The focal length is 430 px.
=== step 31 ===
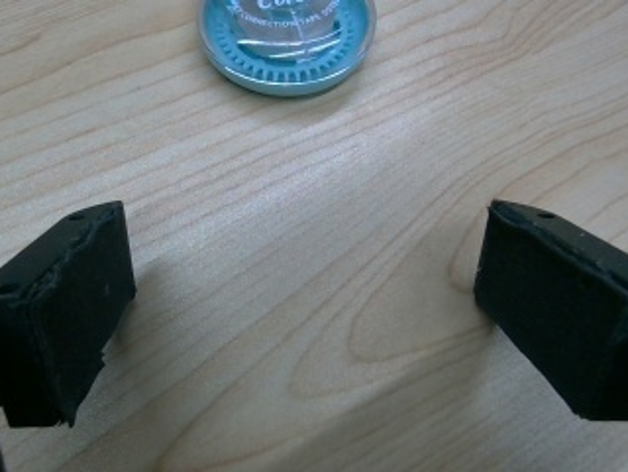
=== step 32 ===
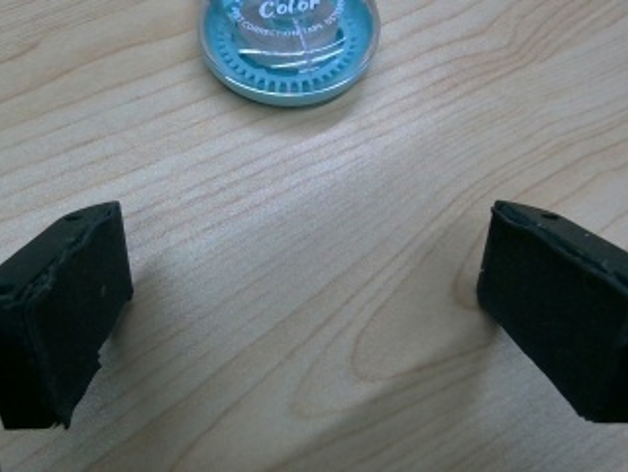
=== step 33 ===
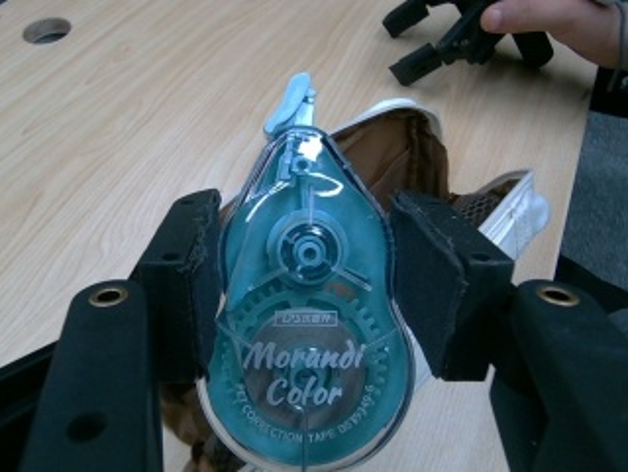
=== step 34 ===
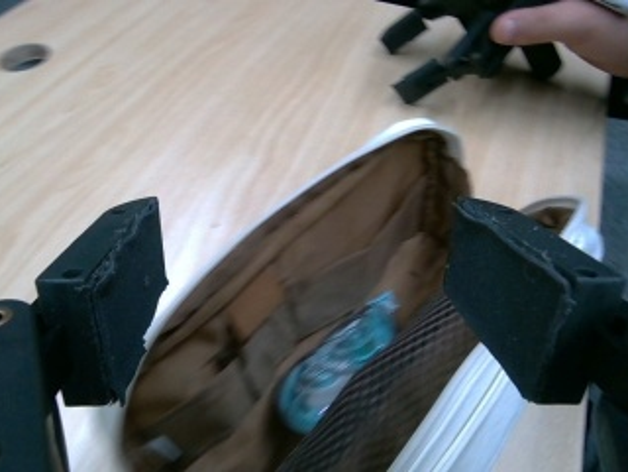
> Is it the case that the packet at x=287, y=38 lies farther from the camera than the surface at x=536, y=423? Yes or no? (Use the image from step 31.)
yes
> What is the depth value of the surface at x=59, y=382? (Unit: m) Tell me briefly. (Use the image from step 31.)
0.062 m or so.
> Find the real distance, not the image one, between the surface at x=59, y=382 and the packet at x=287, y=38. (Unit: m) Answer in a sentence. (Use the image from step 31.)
It comes to 0.101 m.
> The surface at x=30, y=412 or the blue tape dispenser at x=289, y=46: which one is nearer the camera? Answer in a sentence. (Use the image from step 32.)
That's the surface at x=30, y=412.
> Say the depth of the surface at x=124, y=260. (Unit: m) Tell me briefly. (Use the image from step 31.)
Depth: 0.084 m.
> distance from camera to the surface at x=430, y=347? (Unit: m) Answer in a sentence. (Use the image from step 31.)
I'd estimate 0.100 m.
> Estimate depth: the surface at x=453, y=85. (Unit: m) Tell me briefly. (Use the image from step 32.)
Around 0.133 m.
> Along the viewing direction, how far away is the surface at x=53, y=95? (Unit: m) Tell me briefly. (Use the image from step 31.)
Close to 0.119 m.
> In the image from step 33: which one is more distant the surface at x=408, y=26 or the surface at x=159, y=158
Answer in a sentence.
The surface at x=408, y=26 is deeper.
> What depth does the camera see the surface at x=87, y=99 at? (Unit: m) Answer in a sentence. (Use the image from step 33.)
Its depth is about 0.369 m.
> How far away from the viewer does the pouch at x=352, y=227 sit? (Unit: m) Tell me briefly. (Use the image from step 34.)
0.208 m.
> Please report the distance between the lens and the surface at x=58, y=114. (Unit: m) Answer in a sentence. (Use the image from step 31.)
Its depth is about 0.116 m.
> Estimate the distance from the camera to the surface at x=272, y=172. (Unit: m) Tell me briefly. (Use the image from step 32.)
Roughly 0.114 m.
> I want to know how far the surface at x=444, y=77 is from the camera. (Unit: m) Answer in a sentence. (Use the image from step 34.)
It's about 0.351 m away.
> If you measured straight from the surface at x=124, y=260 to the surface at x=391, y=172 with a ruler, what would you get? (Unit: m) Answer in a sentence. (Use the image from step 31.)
It's about 0.072 m.
